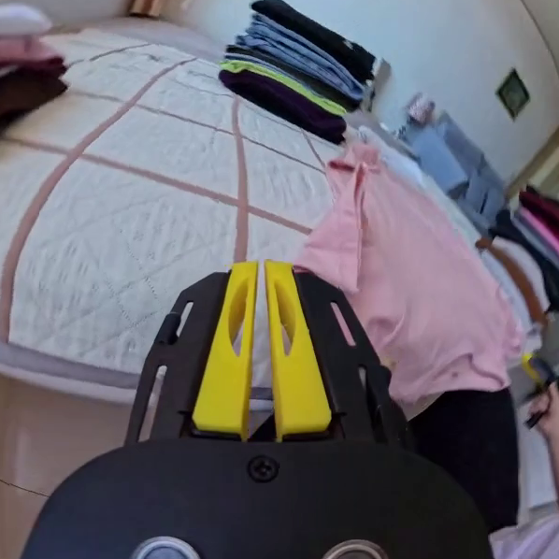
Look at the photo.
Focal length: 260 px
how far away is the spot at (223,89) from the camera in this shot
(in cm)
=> 53.6 centimetres, roughly.
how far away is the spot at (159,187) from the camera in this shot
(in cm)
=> 23.1 centimetres, roughly.
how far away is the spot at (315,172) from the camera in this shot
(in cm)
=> 43.8 centimetres, roughly.
